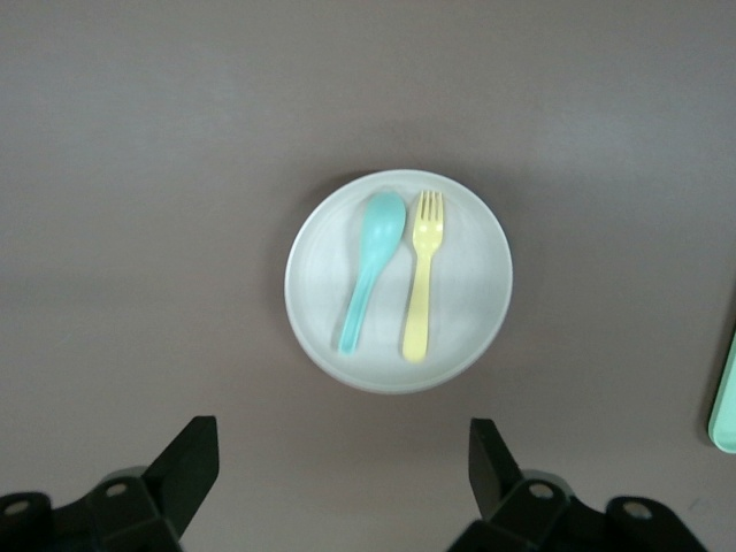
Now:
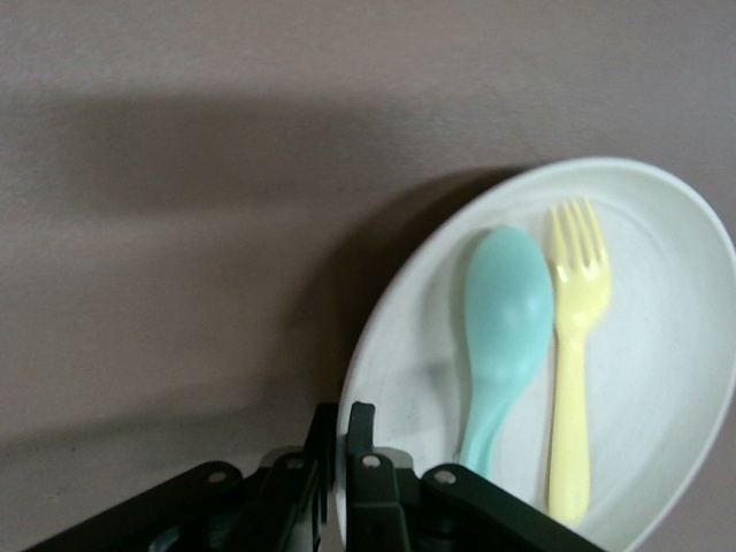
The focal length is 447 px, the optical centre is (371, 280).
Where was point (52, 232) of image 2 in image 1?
[209, 150]
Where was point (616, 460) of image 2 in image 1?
[448, 327]
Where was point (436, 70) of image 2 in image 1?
[357, 112]
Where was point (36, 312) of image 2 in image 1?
[198, 176]
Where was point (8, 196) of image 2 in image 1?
[199, 136]
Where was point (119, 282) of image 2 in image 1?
[225, 172]
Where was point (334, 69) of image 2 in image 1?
[314, 107]
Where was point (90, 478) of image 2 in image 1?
[200, 244]
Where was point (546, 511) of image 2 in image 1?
[403, 343]
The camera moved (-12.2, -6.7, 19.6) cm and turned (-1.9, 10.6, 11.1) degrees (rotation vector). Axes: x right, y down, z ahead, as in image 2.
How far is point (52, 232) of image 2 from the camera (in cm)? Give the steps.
Same point in image 1: (209, 150)
Lens distortion: small
Corrected for the turn = (209, 150) rotated by (1.9, -10.6, -11.1) degrees = (79, 166)
Shift in y = 166 - 232 = -66 px
Pixels from centre = 166 - 280 = -114 px
Depth = (focal length * move down - pixels from centre * move ahead) / shift = (447 * (-6.7) - (-114) * 19.6) / (-66) = (-2994.9 - (-2234.4)) / (-66) = -760.5 / (-66) = 11.5 cm
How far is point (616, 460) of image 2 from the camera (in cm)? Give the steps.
Same point in image 1: (448, 327)
Lens distortion: small
Corrected for the turn = (448, 327) rotated by (1.9, -10.6, -11.1) degrees = (371, 304)
Shift in x = 371 - 616 = -245 px
Pixels from centre = 371 - 371 = 0 px
Depth = (focal length * move right - pixels from centre * move ahead) / shift = (447 * (-12.2) - 0 * 19.6) / (-245) = (-5453.4 - 0) / (-245) = -5453.4 / (-245) = 22.3 cm
